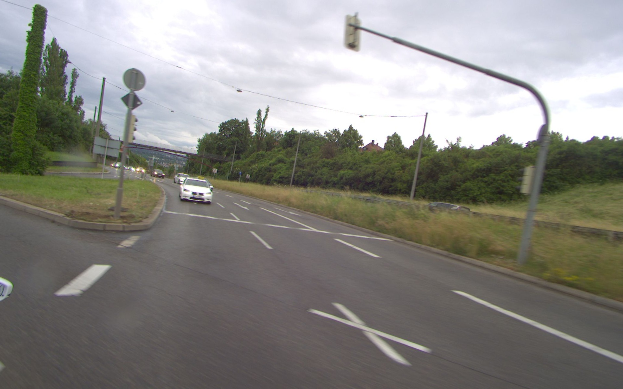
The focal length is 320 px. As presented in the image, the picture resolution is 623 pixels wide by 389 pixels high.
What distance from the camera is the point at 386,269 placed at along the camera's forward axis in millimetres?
8152

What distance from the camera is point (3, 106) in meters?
40.7

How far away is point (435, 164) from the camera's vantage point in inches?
1495

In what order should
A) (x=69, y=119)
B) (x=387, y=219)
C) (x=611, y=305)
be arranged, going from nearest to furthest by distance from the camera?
(x=611, y=305) < (x=387, y=219) < (x=69, y=119)

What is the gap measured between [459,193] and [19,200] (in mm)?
35443

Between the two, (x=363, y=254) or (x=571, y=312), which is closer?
(x=571, y=312)

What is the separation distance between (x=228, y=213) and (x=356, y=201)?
32.3 feet

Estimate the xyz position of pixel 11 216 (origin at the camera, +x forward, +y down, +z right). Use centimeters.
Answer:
(896, 36, -844)

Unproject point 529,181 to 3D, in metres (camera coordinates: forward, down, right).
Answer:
(9.93, -0.64, 6.70)

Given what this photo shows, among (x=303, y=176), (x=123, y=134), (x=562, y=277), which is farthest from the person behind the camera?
(x=303, y=176)

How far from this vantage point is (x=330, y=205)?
23.0 metres

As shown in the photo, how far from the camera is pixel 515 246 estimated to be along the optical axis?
10772mm

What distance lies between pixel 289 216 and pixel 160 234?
37.9ft

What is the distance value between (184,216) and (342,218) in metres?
9.94

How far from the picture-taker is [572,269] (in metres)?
8.69

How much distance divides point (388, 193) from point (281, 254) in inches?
1513

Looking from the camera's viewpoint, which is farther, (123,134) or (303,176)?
(303,176)

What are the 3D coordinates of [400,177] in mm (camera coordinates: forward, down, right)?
(43457, -3372, 11942)

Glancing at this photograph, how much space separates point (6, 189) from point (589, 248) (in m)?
22.2

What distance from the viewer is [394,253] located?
10.8 m

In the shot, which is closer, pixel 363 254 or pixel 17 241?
pixel 17 241

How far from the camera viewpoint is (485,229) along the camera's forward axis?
12.5 m

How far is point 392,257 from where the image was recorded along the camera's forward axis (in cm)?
1004
